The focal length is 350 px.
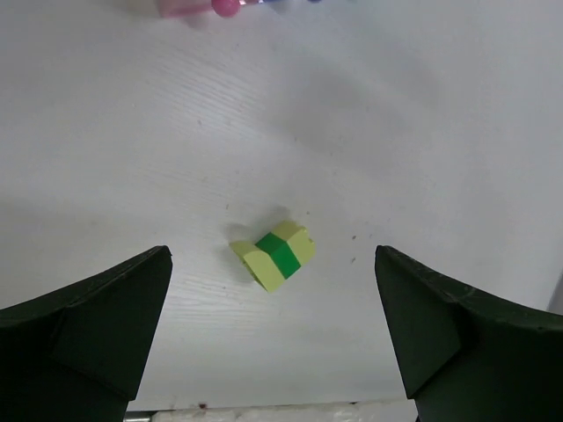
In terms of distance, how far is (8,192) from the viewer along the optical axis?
22.3cm

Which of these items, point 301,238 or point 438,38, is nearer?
point 301,238

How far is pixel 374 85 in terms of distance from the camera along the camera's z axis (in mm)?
346

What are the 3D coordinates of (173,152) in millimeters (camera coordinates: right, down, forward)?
(-86, -49, 268)

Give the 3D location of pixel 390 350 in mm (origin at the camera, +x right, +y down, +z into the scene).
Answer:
(142, 181, 460)

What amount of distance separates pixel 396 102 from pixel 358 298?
224mm

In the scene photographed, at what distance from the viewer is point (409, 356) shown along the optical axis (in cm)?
11.0

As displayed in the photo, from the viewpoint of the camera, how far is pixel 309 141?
324 mm

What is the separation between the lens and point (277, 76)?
29.4 centimetres

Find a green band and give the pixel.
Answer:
(274,255)

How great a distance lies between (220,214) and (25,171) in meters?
0.140

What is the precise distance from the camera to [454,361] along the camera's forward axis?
8.1cm

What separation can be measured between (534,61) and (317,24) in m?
0.362

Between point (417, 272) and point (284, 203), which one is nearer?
point (417, 272)

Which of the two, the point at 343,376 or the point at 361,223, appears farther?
the point at 343,376

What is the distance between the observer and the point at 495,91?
443mm

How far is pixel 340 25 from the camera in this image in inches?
12.30

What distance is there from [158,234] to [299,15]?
0.717 ft
